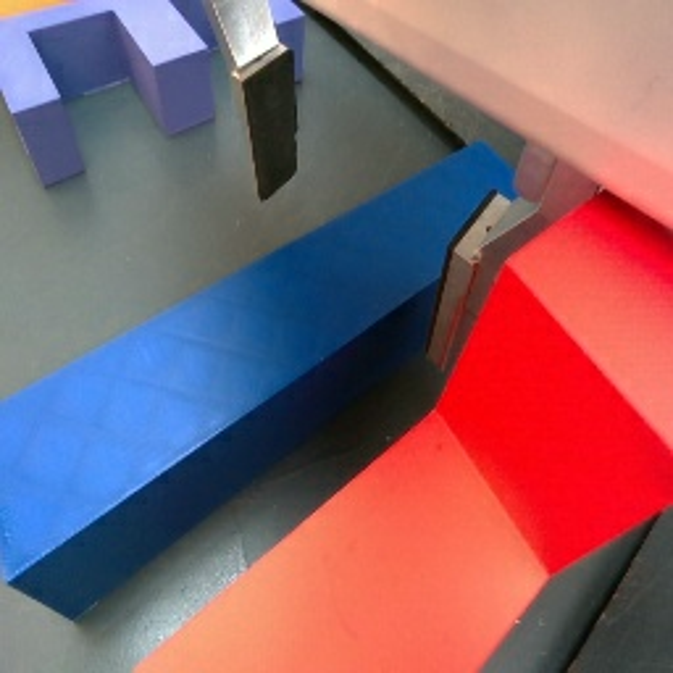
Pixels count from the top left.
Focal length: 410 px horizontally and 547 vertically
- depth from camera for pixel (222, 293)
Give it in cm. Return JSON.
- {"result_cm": 13.3}
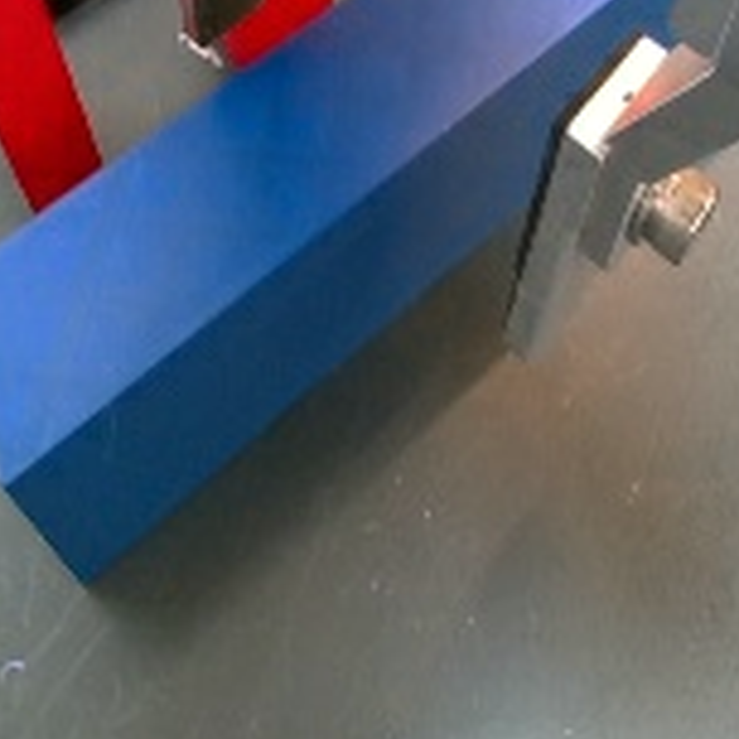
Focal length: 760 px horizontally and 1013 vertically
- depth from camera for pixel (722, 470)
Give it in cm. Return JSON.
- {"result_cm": 15.7}
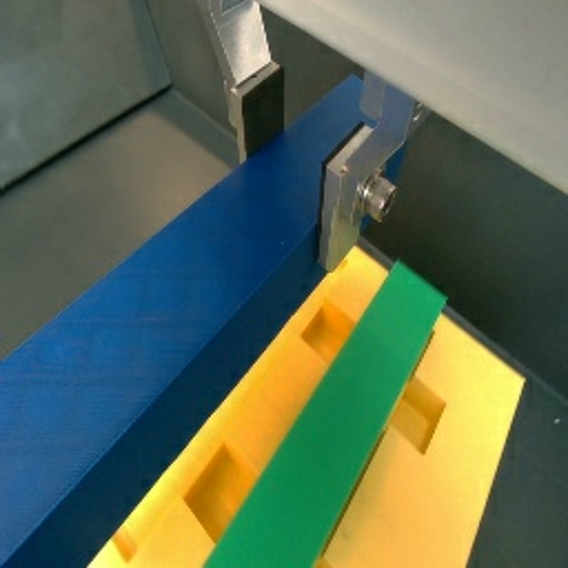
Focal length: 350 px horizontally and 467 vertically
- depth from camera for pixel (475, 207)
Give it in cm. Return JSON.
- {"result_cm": 27.7}
